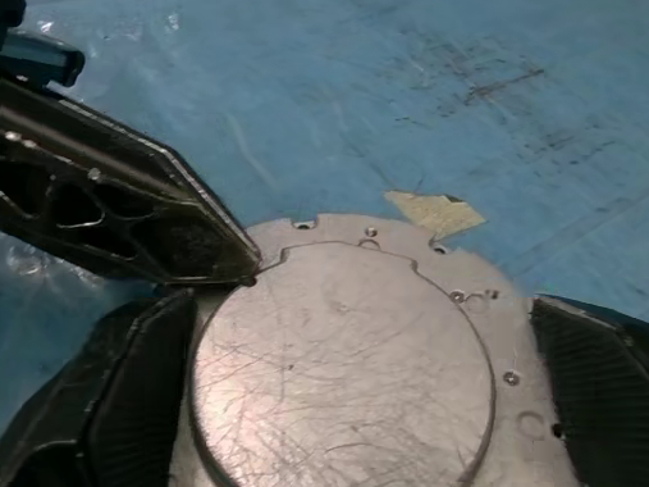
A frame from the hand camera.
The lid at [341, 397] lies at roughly 8.5 cm from the camera.
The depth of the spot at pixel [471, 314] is 10.2 cm.
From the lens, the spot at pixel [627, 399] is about 7.2 cm away.
